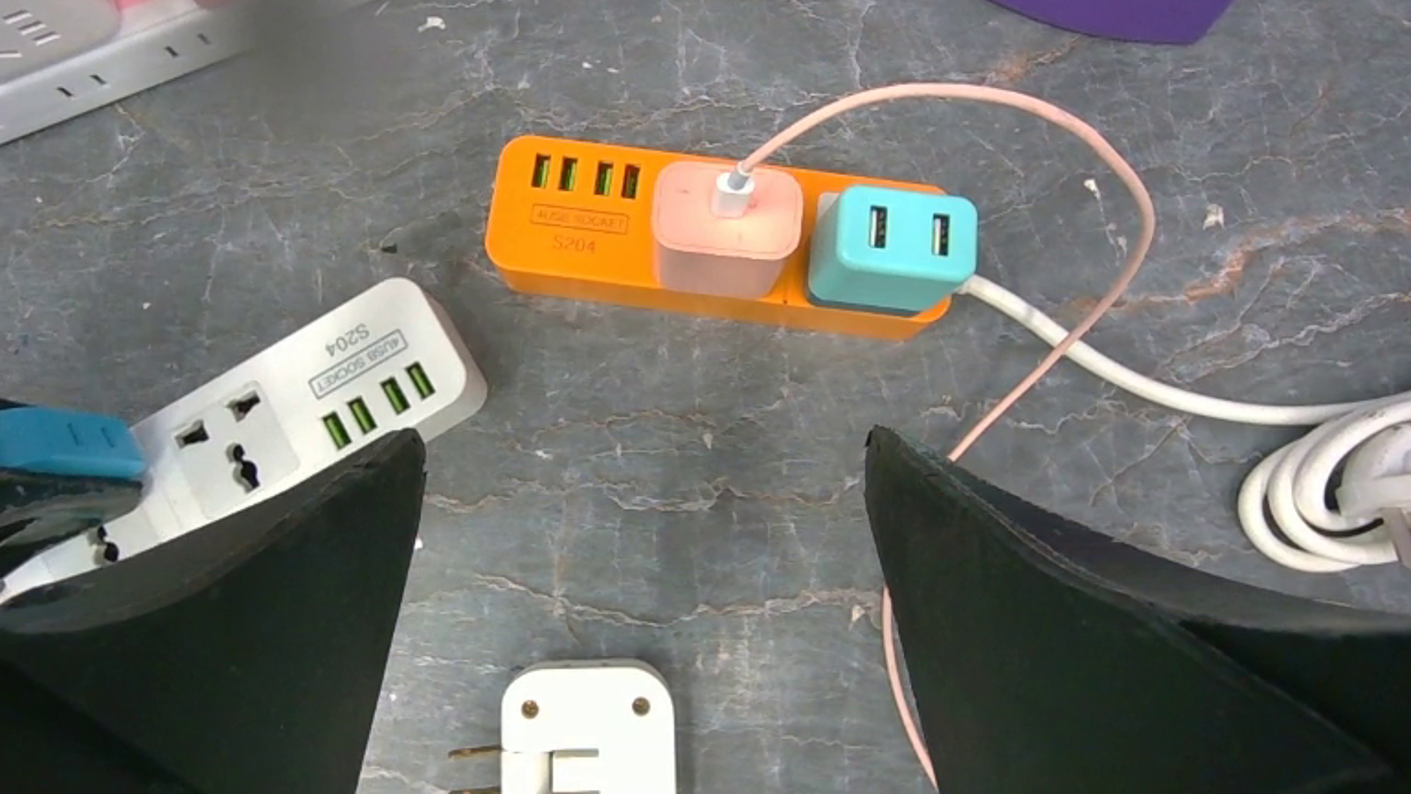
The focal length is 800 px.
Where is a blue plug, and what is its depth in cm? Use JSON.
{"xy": [32, 449], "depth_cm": 20.4}
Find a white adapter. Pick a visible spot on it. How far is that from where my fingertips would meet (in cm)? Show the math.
Where the fingertips would meet: at (644, 447), depth ≈ 14.9 cm
White adapter: at (583, 730), depth ≈ 25.3 cm
Ahead = object depth - fingertip depth = 25.3 - 14.9 = 10.4 cm
Right of the fingertips ≈ -2.0 cm
Down from the fingertips ≈ 10.3 cm
Straight-line distance = sqrt(ahead^2 + right^2 + down^2) = sqrt(10.4^2 + (-2.0)^2 + 10.3^2) = 14.8 cm
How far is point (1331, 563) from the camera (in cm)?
26.9
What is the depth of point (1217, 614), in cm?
6.5
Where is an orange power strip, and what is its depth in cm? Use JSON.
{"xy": [583, 243], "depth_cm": 26.8}
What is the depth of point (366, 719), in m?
0.120
